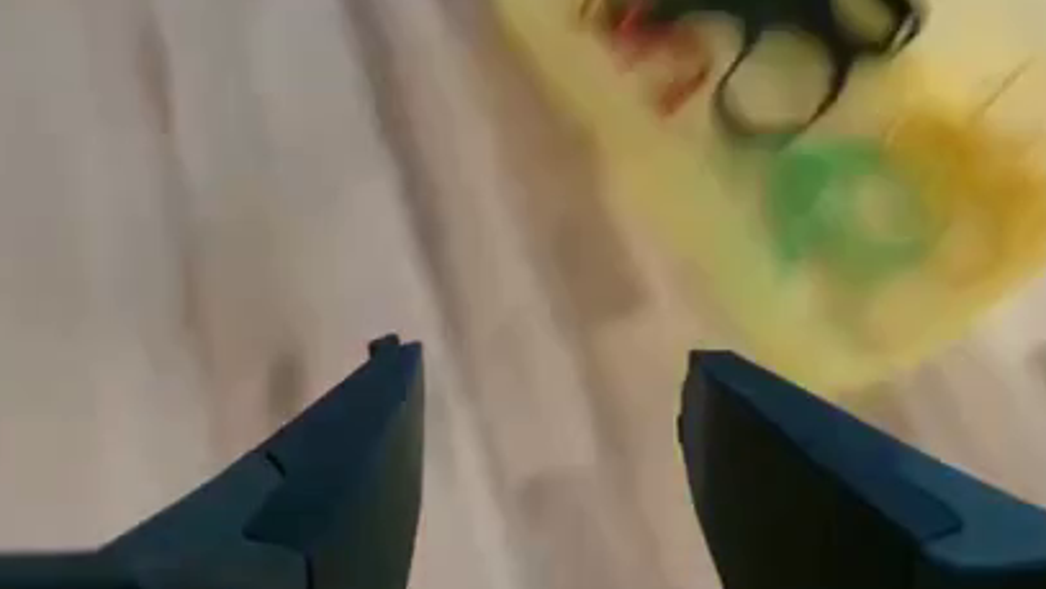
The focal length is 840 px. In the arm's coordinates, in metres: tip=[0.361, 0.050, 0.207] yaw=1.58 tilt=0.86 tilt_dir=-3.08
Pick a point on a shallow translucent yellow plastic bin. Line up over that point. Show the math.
Shallow translucent yellow plastic bin: at (1019, 70)
Spot straight below the gripper: (548, 570)
Offset right in the picture ≈ 0.212 m
Offset up in the picture ≈ 0.201 m
Picture right, in the arm's axes = (cos(yaw), sin(yaw)) = (cos(1.58), sin(1.58)) = (-0.009, 1.000)
Picture up, in the arm's axes = (-sin(yaw), cos(yaw)) = (-1.000, -0.009)
Move = offset right × picture right + offset up × picture up = 0.212 × (-0.009, 1.000) + 0.201 × (-1.000, -0.009) = (-0.203, 0.210) m
Target = tip + move = (0.361, 0.050) + (-0.203, 0.210) = (0.158, 0.260) m
Distance to move = √((-0.203)² + 0.210²) = 0.292 m
Already lined up (within 0.02 m)? 0.292 ≥ 0.02, so no
